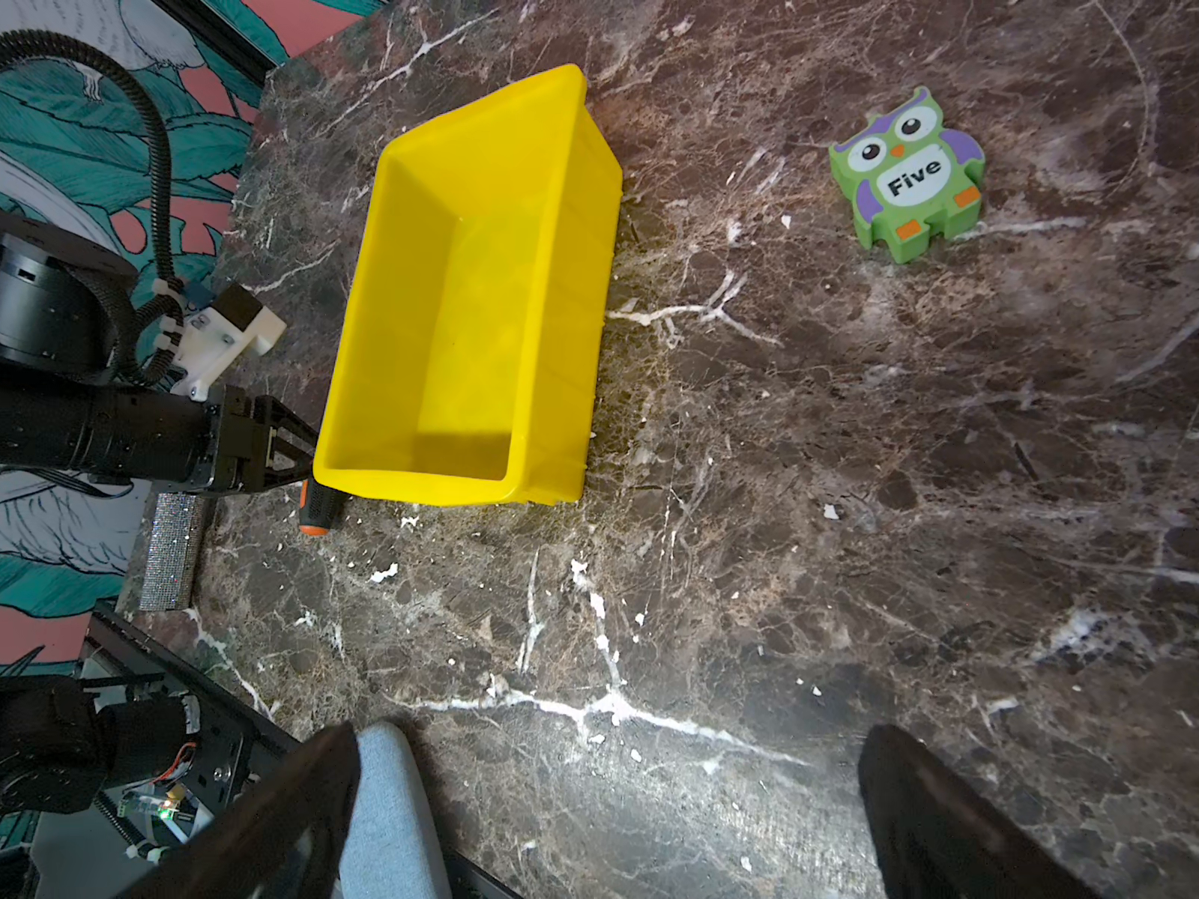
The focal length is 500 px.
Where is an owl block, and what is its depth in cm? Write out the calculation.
Location: (907, 170)
Edge pixels: (872, 123), (949, 237)
Apparent size = √((949 − 872)² + (237 − 123)²) = 138 px
Real size ≈ 6.7 cm
Distance = focal length × real size ÷ apparent size = 500 × 6.7 ÷ 138 = 24.3 cm
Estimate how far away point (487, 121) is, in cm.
32.3
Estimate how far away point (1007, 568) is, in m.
0.209
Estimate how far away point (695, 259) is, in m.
0.310
